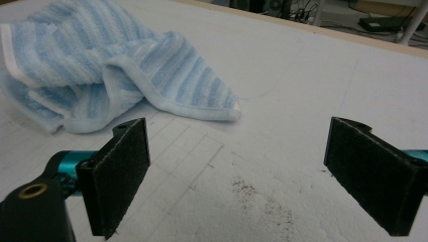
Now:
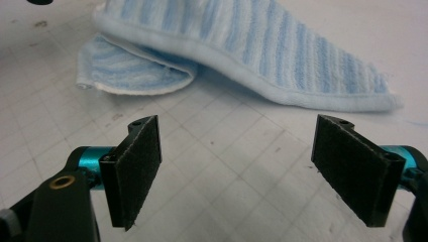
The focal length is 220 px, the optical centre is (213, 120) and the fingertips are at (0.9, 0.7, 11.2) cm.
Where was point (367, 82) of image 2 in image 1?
[221, 99]
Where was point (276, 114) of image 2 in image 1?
[156, 117]
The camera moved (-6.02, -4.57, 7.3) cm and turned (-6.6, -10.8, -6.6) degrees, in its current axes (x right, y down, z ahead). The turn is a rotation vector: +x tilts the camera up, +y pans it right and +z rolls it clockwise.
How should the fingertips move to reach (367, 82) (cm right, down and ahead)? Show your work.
In image 1: (221, 99)
Lens distortion: small
With the camera's turn undone = (221, 99) rotated by (6.6, 10.8, 6.6) degrees = (268, 76)
Parallax in x = 268 - 367 = -99 px
Pixels from centre = 268 - 213 = 55 px
Depth = (focal length * move right - pixels from centre * move ahead) / parallax = (220 * (-6.02) - 55 * 7.3) / (-99) = (-1324.4 - 401.5) / (-99) = -1725.9 / (-99) = 17.4 cm
Right of the camera ≈ 12.3 cm
Down from the camera ≈ -3.1 cm
Offset = (right, down, depth) - fingertips = (12.3, -3.1, 17.4) - (0.9, 0.7, 11.2) = (11.4, -3.8, 6.2) cm
Is that point where the fingertips would close? no
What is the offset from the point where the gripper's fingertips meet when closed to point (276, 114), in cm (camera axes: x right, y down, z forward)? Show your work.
In image 1: (156, 117)
Lens distortion: small
With the camera's turn undone = (156, 117) rotated by (6.6, 10.8, 6.6) degrees = (200, 88)
Parallax in x = 200 - 276 = -76 px
Pixels from centre = 200 - 213 = -13 px
Depth = (focal length * move right - pixels from centre * move ahead) / parallax = (220 * (-6.02) - (-13) * 7.3) / (-76) = (-1324.4 - (-94.9)) / (-76) = -1229.5 / (-76) = 16.2 cm
Right of the camera = (x - centre x) * depth / focal length = (276 - 213) * 16.2 / 220 = 4.6 cm
Down from the camera = (y - centre y) * depth / focal length = (114 - 120) * 16.2 / 220 = -0.4 cm
Offset = (right, down, depth) - fingertips = (4.6, -0.4, 16.2) - (0.9, 0.7, 11.2) = (3.7, -1.1, 5.0) cm
Is that point where the fingertips would close? no
